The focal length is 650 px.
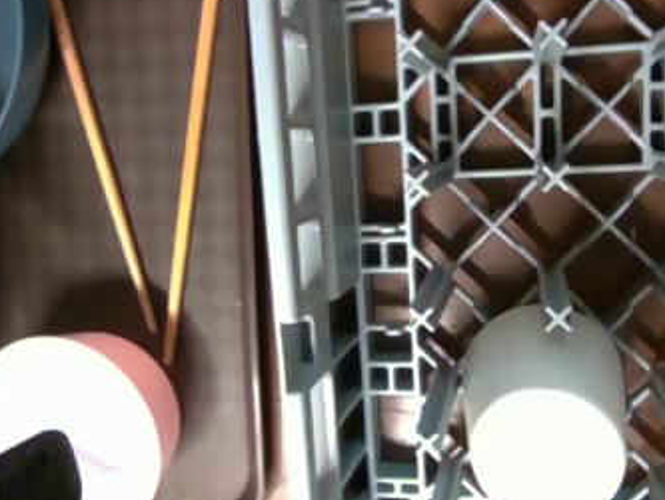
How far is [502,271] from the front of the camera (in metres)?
0.334

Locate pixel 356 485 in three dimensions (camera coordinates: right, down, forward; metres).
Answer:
(0.014, 0.131, 0.361)

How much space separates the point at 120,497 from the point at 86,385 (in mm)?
67

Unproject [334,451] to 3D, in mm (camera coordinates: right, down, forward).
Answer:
(2, 96, 311)

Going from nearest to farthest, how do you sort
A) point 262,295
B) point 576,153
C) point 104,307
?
point 576,153
point 262,295
point 104,307

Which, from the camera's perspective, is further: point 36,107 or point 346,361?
point 36,107

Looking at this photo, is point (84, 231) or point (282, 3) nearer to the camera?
point (282, 3)

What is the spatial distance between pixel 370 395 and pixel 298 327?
0.327ft

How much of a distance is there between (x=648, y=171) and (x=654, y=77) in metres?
0.044

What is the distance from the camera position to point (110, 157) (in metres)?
0.387

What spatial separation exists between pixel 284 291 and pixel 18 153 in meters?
0.232

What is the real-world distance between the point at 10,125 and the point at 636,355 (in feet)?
1.149

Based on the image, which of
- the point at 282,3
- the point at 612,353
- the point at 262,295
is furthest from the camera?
the point at 262,295

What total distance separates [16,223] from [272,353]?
17.9cm

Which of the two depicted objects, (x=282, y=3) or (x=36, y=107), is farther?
(x=36, y=107)

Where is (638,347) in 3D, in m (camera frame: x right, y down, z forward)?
(0.156, 0.050, 0.319)

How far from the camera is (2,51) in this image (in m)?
0.393

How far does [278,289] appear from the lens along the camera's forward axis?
265 millimetres

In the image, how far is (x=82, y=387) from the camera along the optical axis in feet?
1.240

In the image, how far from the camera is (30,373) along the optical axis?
37.6cm

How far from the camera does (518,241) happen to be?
32.7cm

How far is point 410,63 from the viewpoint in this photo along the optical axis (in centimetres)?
31.7

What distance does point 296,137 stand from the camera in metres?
0.268
